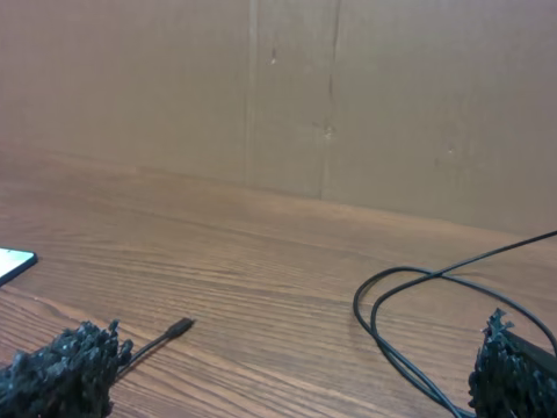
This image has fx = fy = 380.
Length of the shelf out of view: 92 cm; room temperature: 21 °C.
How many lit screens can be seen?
There is one lit screen, partly in view at the left edge.
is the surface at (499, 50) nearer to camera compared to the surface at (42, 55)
yes
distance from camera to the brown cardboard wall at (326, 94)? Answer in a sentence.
From the viewpoint of this photo, the brown cardboard wall at (326, 94) is 60.1 centimetres away.
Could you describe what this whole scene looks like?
A wooden surface with visible grain stretches out in front of a plain, brownish upright panel. A thin black cord loops on the right, a dark connector end lies on the left, and part of a device with a bright screen shows at the left edge. Dark, rough-textured gripper fingers poke in at the bottom corners.
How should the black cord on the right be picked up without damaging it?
Gently, without kinking or yanking it.
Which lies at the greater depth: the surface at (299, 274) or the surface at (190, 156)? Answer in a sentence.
For the surface at (299, 274) versus the surface at (190, 156), the deeper object is the surface at (190, 156).
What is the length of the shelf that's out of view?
The shelf is 92 cm long.
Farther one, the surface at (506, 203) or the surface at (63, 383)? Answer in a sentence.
In terms of distance to the camera, between the surface at (506, 203) and the surface at (63, 383) the larger belongs to the surface at (506, 203).
